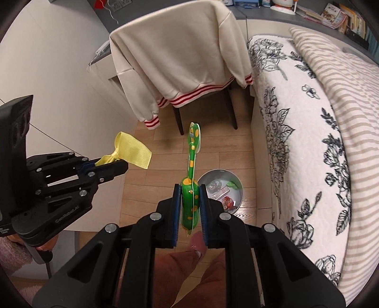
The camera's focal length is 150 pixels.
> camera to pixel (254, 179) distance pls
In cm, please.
84.8
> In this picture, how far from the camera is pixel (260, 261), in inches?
2.2
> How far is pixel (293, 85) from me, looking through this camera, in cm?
31.6
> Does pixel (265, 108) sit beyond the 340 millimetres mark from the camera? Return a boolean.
true
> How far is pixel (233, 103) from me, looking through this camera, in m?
1.107
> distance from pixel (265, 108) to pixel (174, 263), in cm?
67.5
